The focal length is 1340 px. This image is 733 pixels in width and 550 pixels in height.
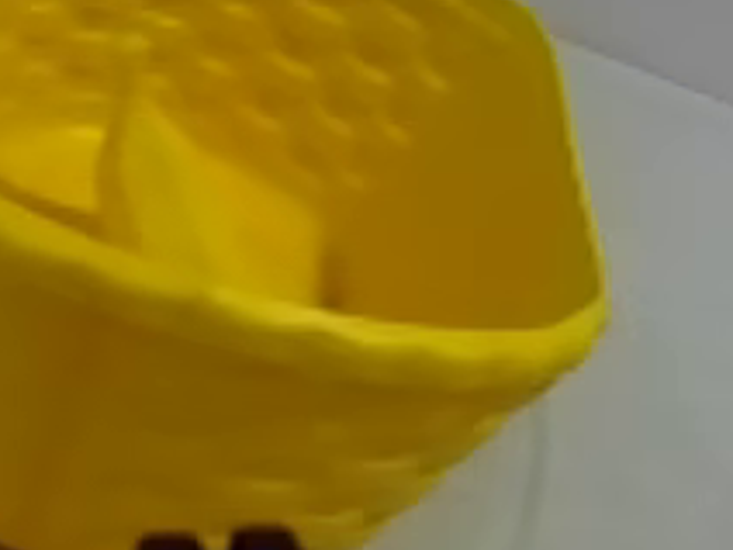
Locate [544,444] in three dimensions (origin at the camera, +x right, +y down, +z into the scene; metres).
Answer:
(0.064, 0.060, 0.472)

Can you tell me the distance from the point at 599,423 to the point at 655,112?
293mm

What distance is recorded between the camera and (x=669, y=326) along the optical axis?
0.56 m

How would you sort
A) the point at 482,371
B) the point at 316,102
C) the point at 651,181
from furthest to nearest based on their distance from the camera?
1. the point at 651,181
2. the point at 316,102
3. the point at 482,371

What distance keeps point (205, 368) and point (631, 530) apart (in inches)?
8.82

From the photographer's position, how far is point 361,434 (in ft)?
0.99

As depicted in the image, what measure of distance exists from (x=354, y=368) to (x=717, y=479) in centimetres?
25.7

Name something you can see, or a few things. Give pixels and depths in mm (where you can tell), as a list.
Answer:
- banana [212,212]
- basket [74,420]: 294 mm

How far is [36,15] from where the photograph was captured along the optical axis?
17.76 inches

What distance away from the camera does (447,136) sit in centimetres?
46.7

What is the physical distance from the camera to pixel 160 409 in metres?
0.29

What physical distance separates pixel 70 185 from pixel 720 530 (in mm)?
266

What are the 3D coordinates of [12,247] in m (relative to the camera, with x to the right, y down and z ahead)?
(-0.072, -0.006, 0.265)

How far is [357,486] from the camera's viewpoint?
1.046ft

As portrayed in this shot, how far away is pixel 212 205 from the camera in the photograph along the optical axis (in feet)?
1.61

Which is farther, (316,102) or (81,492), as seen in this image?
(316,102)

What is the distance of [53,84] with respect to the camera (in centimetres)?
47.3
